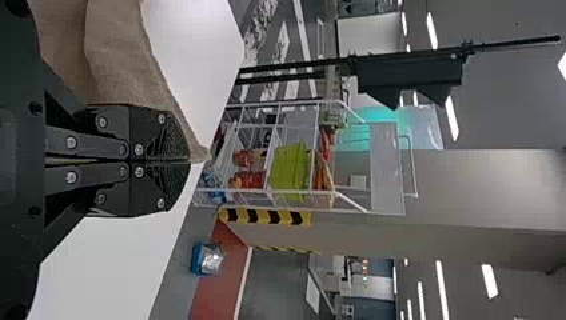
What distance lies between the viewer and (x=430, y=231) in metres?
2.123

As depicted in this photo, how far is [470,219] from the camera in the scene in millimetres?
2000

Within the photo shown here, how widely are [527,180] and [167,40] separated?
2.509 metres

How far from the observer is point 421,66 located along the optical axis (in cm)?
204.2

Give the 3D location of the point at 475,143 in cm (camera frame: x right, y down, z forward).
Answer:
(263.7, -21.7, 402.5)

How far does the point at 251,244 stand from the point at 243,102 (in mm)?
1475

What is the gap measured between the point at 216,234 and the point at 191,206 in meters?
0.493

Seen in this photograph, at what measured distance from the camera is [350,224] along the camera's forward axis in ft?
7.365

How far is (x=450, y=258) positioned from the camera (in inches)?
97.56

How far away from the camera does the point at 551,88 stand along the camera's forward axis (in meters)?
2.407

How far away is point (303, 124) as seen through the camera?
2.387 m

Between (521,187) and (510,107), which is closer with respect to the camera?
(521,187)

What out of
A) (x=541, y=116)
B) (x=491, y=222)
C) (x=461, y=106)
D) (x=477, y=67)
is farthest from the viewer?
(x=461, y=106)

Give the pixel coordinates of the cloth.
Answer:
(126, 60)

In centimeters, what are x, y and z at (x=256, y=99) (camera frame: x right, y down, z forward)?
(-35.4, -69.4, 338.0)

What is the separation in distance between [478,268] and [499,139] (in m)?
1.781

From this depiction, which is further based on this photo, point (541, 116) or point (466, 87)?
point (466, 87)

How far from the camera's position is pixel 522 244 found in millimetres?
2070
